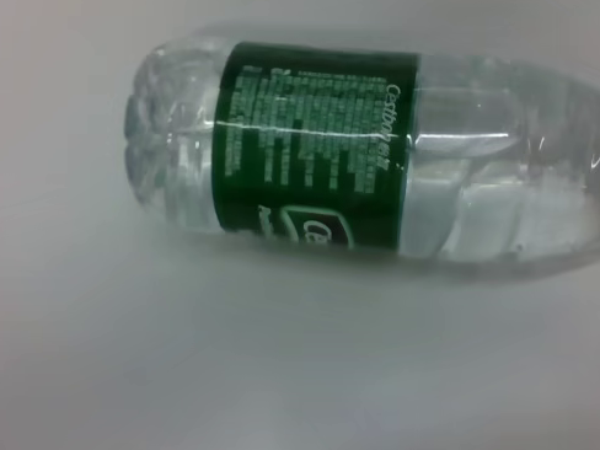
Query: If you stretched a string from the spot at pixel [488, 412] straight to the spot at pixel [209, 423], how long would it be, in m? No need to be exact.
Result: They're about 0.09 metres apart.
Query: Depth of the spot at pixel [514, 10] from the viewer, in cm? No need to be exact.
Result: Its depth is about 27 centimetres.
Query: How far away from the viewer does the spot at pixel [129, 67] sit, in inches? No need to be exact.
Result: Roughly 11 inches.
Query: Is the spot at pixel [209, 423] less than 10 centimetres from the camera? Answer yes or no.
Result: No
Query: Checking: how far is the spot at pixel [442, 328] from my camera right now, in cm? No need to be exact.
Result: About 24 centimetres.
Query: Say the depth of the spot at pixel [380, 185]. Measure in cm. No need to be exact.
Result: The camera is 20 centimetres from the spot at pixel [380, 185].
